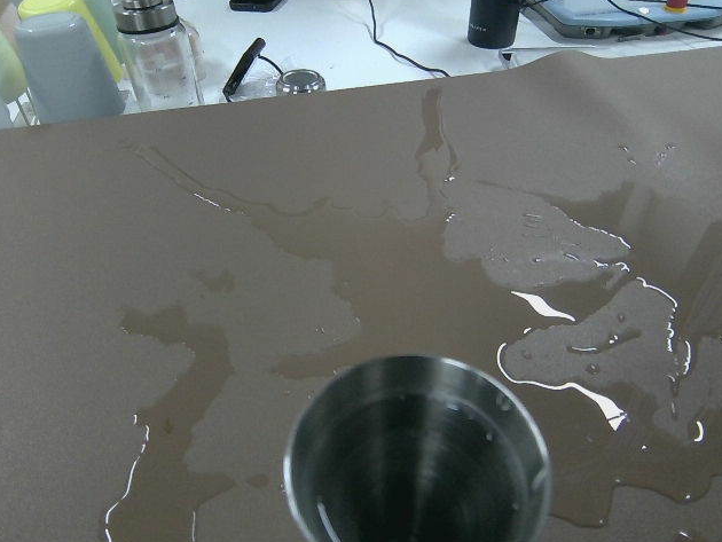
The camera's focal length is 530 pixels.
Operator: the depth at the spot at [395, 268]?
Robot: 0.300 meters
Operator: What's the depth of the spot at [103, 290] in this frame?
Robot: 0.294 meters
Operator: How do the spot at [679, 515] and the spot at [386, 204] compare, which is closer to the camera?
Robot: the spot at [679, 515]
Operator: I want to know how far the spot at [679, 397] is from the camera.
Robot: 0.236 meters
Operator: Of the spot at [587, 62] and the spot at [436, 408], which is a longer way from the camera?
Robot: the spot at [587, 62]
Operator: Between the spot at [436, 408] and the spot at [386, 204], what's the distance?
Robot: 0.245 meters
